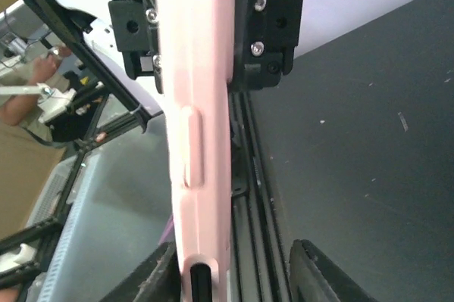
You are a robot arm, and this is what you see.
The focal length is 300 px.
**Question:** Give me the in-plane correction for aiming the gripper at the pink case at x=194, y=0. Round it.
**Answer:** 1 centimeter left / 7 centimeters up

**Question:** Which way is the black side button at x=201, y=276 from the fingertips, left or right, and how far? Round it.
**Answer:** 1 centimeter left

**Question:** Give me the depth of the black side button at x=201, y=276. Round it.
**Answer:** about 7 centimeters

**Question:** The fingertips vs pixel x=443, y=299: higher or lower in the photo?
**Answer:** higher

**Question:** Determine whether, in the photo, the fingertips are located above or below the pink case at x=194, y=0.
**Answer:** below

